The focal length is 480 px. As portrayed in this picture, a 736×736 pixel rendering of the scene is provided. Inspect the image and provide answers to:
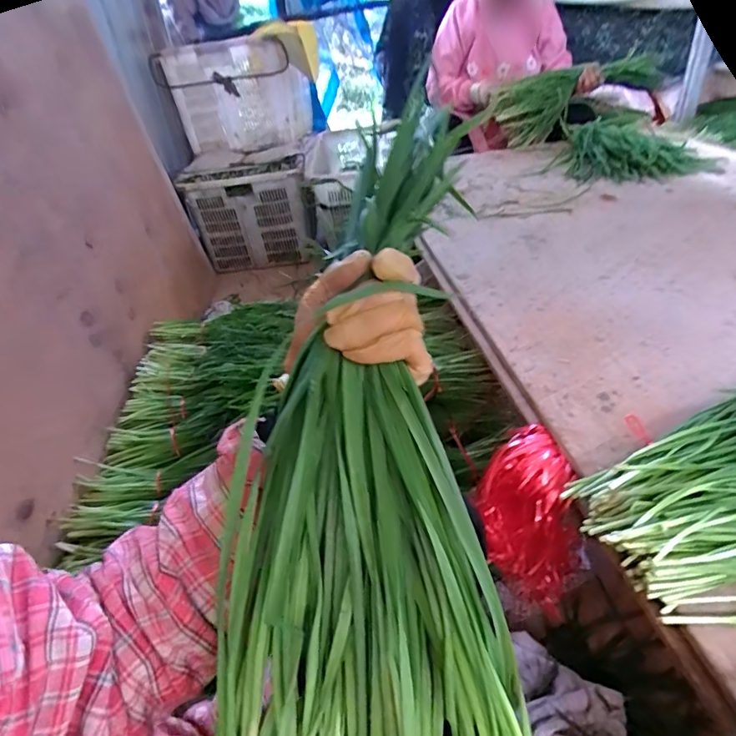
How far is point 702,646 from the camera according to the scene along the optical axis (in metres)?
0.366

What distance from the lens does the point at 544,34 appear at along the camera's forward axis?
5.049 feet

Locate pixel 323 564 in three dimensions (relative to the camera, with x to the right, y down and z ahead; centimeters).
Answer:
(-2.3, 10.3, 25.0)

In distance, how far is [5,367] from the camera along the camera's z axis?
68.6cm

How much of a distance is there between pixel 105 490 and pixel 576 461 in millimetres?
700

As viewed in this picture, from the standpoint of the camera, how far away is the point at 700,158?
3.892 ft

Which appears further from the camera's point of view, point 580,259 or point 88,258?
point 88,258

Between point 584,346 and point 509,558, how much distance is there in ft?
1.017

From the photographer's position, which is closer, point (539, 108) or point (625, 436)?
point (625, 436)

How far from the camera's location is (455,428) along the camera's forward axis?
0.883 m

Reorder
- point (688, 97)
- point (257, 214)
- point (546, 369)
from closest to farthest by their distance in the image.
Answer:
1. point (546, 369)
2. point (257, 214)
3. point (688, 97)

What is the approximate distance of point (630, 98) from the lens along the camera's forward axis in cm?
199.9

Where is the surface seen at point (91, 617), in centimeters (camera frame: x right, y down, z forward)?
(-15.1, 13.6, 26.0)

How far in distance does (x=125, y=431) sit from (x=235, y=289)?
960 millimetres

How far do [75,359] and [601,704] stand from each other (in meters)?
0.946

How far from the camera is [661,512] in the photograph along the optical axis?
1.334 feet

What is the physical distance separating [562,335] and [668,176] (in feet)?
2.490

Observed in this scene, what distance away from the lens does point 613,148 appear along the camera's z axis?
1.249 metres

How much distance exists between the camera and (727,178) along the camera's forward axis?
3.680 feet

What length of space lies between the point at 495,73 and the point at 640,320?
1.327 meters

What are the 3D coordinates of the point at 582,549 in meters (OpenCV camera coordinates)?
(0.365, 0.310, 0.817)

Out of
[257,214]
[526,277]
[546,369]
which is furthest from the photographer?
[257,214]

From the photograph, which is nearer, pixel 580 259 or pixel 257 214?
pixel 580 259
